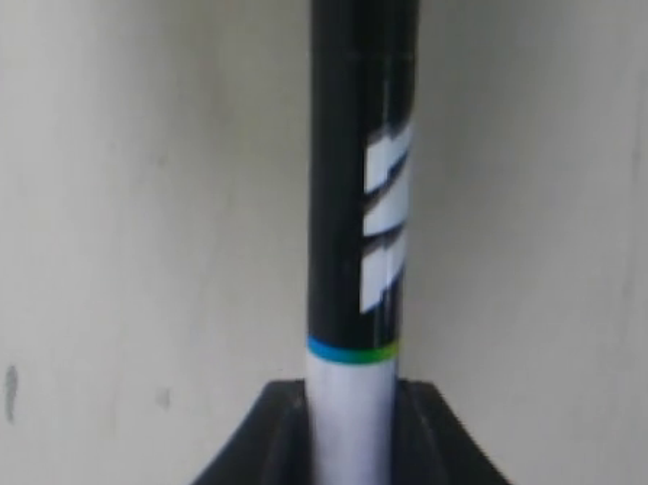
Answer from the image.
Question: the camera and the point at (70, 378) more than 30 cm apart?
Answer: No

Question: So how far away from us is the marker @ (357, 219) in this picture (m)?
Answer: Maybe 0.089 m.

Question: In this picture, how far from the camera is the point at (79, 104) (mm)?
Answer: 132 mm from the camera.

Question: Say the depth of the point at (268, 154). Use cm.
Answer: I'd estimate 13.3 cm.

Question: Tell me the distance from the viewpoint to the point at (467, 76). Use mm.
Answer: It's 126 mm away.

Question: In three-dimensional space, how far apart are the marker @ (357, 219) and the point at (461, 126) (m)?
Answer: approx 0.049 m

